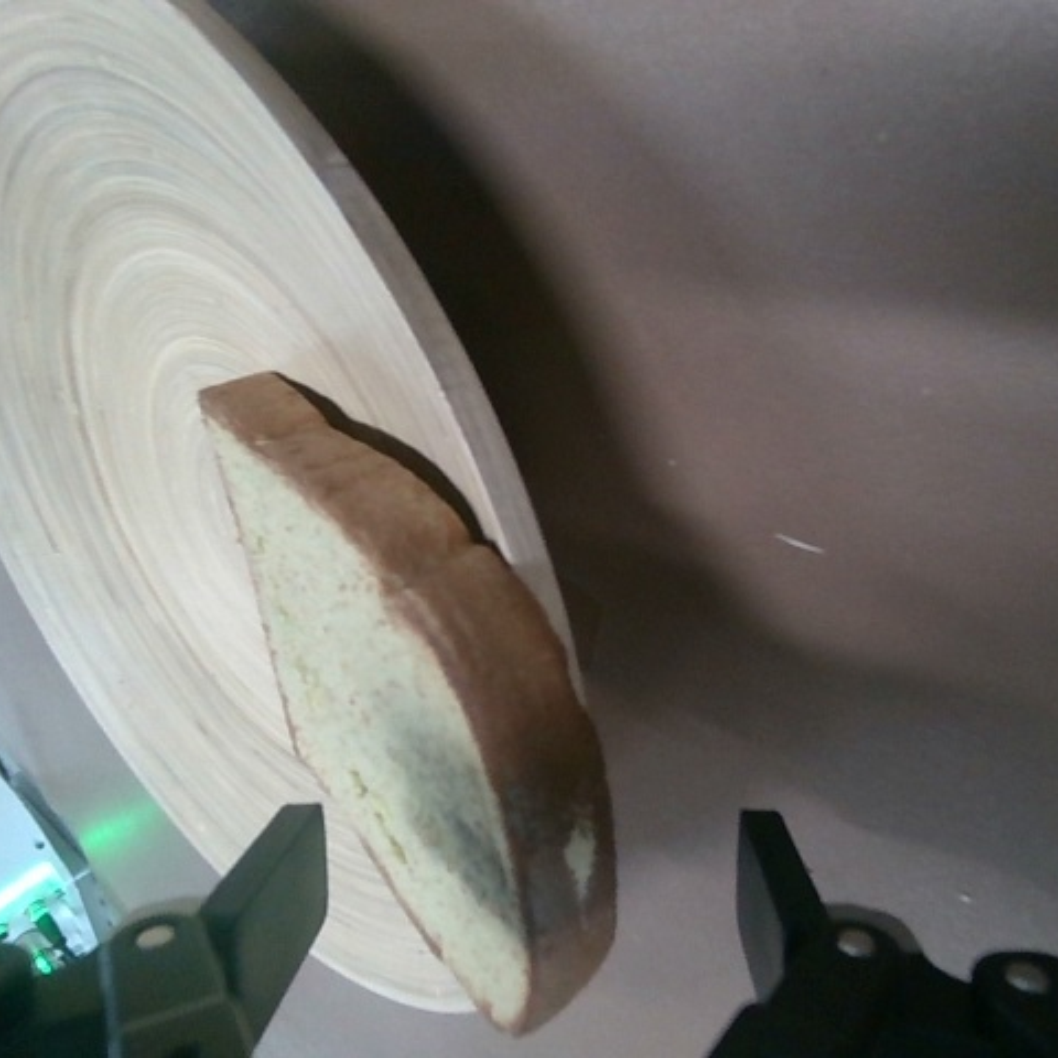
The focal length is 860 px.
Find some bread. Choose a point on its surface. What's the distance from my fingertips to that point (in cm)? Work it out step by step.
Where the fingertips would meet: pixel (538, 843), depth ≈ 16.4 cm
Bread: pixel (439, 721), depth ≈ 14.4 cm
Forward = object depth - fingertip depth = 14.4 - 16.4 = -2.0 cm
Right of the fingertips ≈ -1.5 cm
Down from the fingertips ≈ -2.8 cm
Distance = √(forward² + right² + down²) = √((-2.0)² + (-1.5)² + (-2.8)²) = 3.8 cm
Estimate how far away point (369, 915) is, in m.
0.26
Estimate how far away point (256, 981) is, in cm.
12.3
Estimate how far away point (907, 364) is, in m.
0.12
